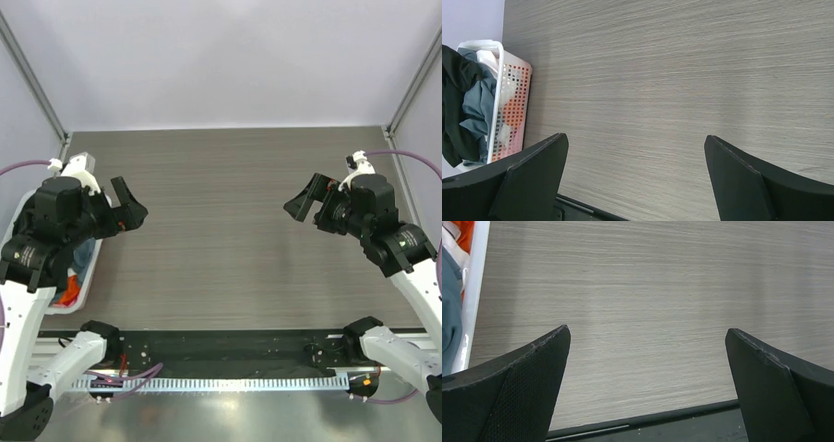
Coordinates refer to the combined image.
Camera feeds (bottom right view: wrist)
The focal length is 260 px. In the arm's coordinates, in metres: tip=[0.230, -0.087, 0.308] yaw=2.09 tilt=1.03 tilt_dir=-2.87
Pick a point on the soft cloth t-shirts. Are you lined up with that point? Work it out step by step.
Soft cloth t-shirts: pixel (449, 312)
Where the gripper would land if it went straight down: (581, 328)
Gap right in the picture ≈ -0.148 m
Gap up in the picture ≈ 0.018 m
Picture right, in the arm's axes = (cos(yaw), sin(yaw)) = (cos(2.09), sin(2.09)) = (-0.496, 0.868)
Picture up, in the arm's axes = (-sin(yaw), cos(yaw)) = (-0.868, -0.496)
Move = gap right * picture right + gap up * picture up = -0.148 * (-0.496, 0.868) + 0.018 * (-0.868, -0.496) = (0.058, -0.137) m
New position = tip + move = (0.230, -0.087) + (0.058, -0.137) = (0.288, -0.224) m
Length of the move = sqrt(0.058^2 + (-0.137)^2) = 0.149 m
Lined up (within 0.02 m)? 0.149 >= 0.02, so no
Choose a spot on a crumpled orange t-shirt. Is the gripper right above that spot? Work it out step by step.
Crumpled orange t-shirt: pixel (459, 221)
Where the gripper would land if it went straight down: (581, 328)
Gap right in the picture ≈ -0.161 m
Gap up in the picture ≈ 0.133 m
Picture right, in the arm's axes = (cos(yaw), sin(yaw)) = (cos(2.09), sin(2.09)) = (-0.496, 0.868)
Picture up, in the arm's axes = (-sin(yaw), cos(yaw)) = (-0.868, -0.496)
Move = gap right * picture right + gap up * picture up = -0.161 * (-0.496, 0.868) + 0.133 * (-0.868, -0.496) = (-0.036, -0.206) m
New position = tip + move = (0.230, -0.087) + (-0.036, -0.206) = (0.194, -0.293) m
Length of the move = sqrt((-0.036)^2 + (-0.206)^2) = 0.209 m
Lined up (within 0.02 m)? 0.209 >= 0.02, so no
